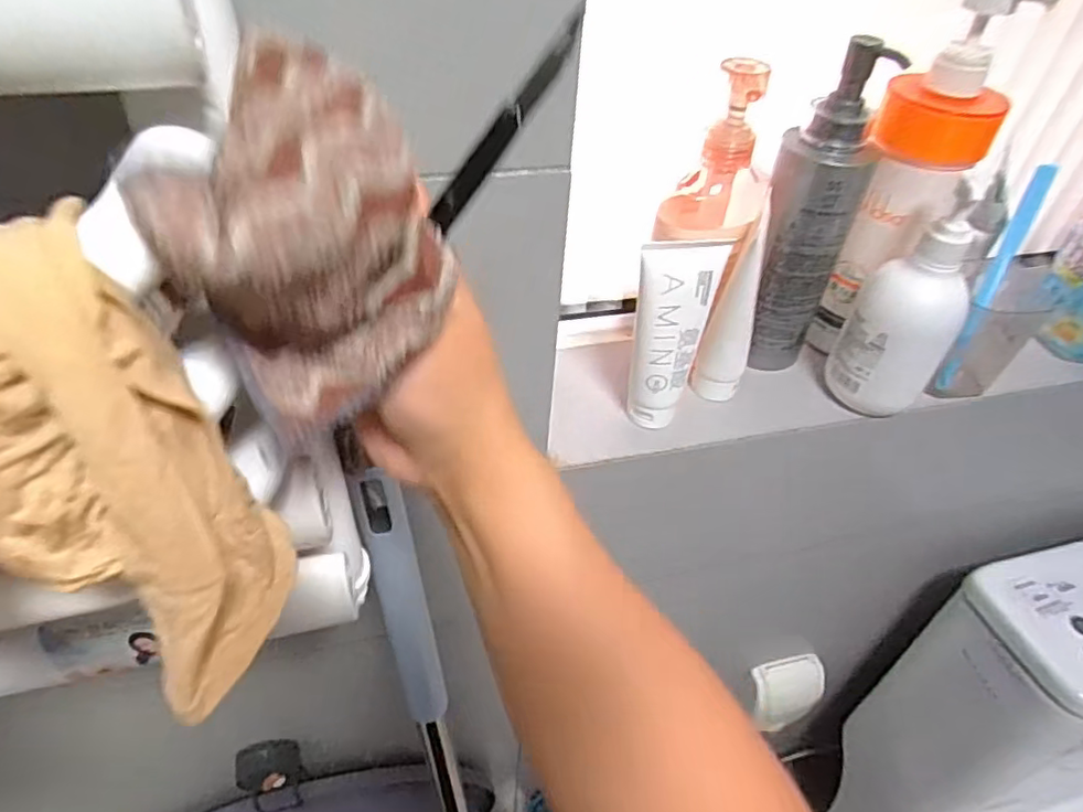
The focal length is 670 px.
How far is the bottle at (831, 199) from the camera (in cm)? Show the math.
Endpoints: (866, 34), (752, 368)
Actual size ~ 26.3 cm
Apparent size = sqrt((866 - 752)**2 + (368 - 34)**2) = 353 px
Distance = focal length * actual size / apparent size = 670 * 26.3 / 353 = 49.9 cm
